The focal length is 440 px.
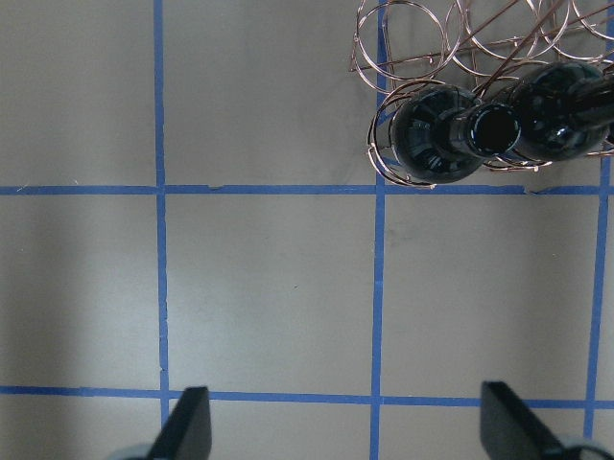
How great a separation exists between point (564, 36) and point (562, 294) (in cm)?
27.3

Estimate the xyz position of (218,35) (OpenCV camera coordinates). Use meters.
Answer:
(-0.102, -0.207, 0.478)

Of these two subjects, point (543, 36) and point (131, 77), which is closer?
point (543, 36)

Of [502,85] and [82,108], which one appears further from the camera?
[82,108]

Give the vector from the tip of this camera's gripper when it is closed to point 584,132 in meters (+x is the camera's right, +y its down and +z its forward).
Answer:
(0.175, -0.125, 0.142)

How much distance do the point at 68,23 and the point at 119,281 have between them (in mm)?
292

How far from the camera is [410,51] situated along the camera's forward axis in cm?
46.8

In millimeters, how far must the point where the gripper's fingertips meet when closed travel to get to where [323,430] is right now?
393

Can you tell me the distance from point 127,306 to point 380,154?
33.4 cm

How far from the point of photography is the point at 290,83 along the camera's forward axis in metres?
0.48

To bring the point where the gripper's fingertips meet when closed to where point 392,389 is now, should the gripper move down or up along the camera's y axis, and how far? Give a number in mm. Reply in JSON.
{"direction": "down", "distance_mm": 124}

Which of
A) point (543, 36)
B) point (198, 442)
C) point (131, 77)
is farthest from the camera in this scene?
point (131, 77)

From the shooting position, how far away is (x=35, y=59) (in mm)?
491

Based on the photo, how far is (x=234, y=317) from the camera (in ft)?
1.66

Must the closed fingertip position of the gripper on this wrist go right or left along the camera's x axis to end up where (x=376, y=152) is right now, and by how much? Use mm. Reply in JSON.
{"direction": "right", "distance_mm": 55}

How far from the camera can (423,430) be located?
0.51 m

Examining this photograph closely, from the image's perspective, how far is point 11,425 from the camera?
532 millimetres

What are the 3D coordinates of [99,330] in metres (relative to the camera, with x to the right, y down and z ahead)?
(-0.248, 0.120, 0.515)

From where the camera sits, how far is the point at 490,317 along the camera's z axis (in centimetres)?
48.9

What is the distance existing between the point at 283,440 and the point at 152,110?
1.326 ft

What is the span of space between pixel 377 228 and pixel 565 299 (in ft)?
0.72

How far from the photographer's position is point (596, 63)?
1.495 feet

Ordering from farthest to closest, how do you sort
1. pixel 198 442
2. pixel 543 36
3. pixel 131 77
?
pixel 131 77 > pixel 543 36 > pixel 198 442

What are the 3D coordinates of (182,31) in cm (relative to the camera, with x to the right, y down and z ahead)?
(-14.1, -21.3, 48.0)

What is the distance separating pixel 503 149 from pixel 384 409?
370mm

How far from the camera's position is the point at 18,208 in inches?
19.97

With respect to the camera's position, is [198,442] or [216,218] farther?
[216,218]
